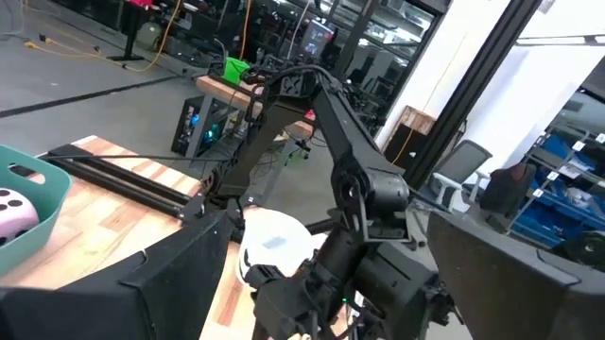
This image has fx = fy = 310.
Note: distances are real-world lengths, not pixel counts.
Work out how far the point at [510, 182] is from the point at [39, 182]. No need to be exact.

It comes to 4.1 metres.

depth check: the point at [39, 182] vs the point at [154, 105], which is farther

The farther one is the point at [154, 105].

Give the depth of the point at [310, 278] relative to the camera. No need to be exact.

Its depth is about 0.3 metres.

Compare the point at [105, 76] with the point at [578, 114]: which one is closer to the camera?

The point at [105, 76], it seems.

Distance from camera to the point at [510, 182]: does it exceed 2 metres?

Yes

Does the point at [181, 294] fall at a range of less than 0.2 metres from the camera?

Yes

